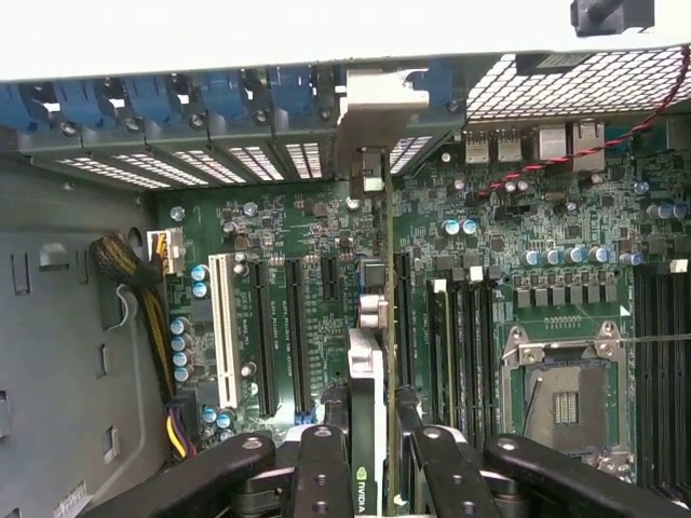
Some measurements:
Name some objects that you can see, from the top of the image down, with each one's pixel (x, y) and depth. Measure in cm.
- blue plastic clip: [438, 79]; 12.2 cm
- blue plastic clip: [290, 87]; 12.1 cm
- blue plastic clip: [224, 94]; 12.1 cm
- blue plastic clip: [154, 98]; 12.1 cm
- blue plastic clip: [84, 103]; 12.0 cm
- white PCI slot: [220, 266]; 23.1 cm
- black RAM slot: [294, 268]; 23.9 cm
- black RAM slot: [329, 272]; 23.5 cm
- green computer motherboard: [502, 301]; 24.9 cm
- black RAM slot: [442, 309]; 22.4 cm
- black RAM slot: [261, 316]; 24.4 cm
- black RAM slot: [469, 328]; 24.6 cm
- black RAM slot: [404, 330]; 24.6 cm
- black RAM slot: [489, 366]; 24.7 cm
- blue plastic clip: [305, 418]; 24.2 cm
- black RAM slot: [663, 421]; 25.3 cm

